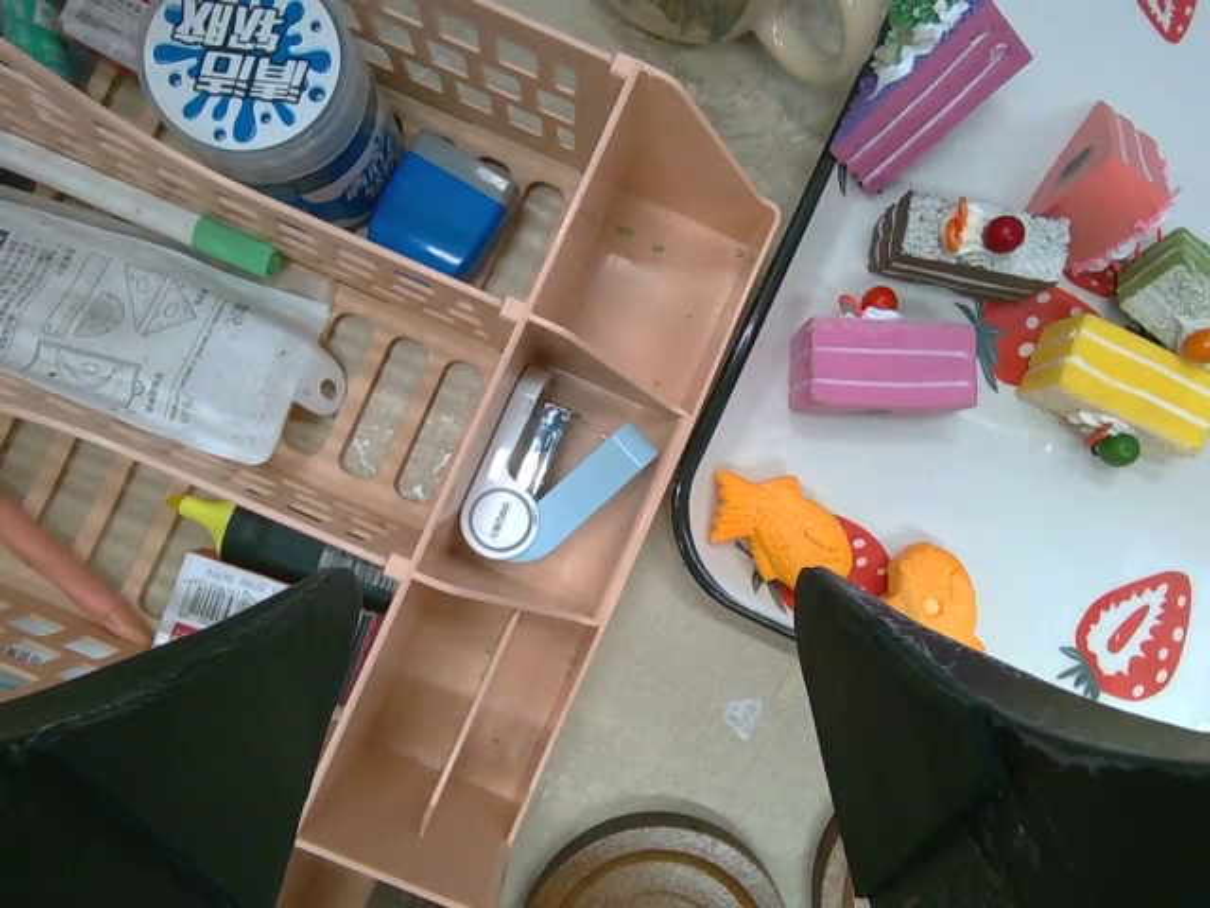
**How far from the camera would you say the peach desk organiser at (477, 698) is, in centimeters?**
Approximately 23.1 centimeters.

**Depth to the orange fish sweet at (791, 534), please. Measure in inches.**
The depth is 11.1 inches.

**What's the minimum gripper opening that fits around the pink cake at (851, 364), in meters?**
I'd estimate 0.034 meters.

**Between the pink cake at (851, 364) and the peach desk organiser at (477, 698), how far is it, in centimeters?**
Best guess: 17.8 centimeters.

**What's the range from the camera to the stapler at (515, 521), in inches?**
Close to 9.5 inches.

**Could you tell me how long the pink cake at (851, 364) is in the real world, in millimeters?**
Somewhere around 69 millimeters.

